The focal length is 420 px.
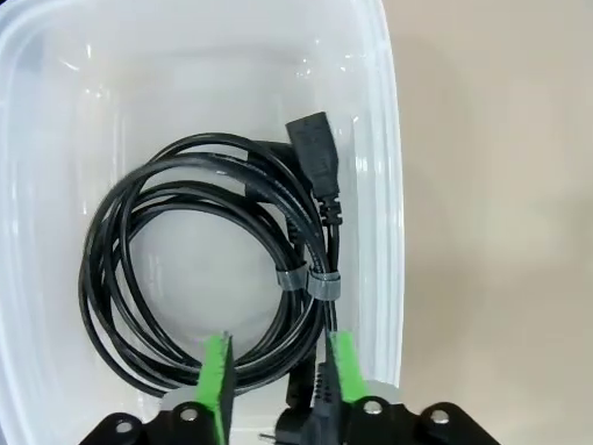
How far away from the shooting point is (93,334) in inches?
10.18

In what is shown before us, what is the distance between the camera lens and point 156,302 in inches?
11.00

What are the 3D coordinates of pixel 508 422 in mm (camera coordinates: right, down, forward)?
(185, 170, 303)

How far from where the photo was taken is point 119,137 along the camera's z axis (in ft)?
0.888

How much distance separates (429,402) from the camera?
30.0 centimetres

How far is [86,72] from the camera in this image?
247 mm

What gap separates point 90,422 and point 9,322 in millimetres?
112

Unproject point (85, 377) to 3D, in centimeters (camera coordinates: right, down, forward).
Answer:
(-15.3, 11.1, 26.5)

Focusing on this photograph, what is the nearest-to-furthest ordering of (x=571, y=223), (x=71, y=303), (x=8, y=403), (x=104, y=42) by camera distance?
(x=8, y=403) < (x=104, y=42) < (x=71, y=303) < (x=571, y=223)

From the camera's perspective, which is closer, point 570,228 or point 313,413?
point 313,413

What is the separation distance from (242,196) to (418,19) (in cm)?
18.2

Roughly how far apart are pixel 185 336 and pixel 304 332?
9.3 cm

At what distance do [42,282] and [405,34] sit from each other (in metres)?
0.297

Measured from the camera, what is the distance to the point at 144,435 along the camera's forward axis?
0.091 m

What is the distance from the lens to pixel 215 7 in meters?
0.197

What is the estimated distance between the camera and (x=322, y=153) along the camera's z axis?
8.24 inches

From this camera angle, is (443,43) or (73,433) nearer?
(73,433)
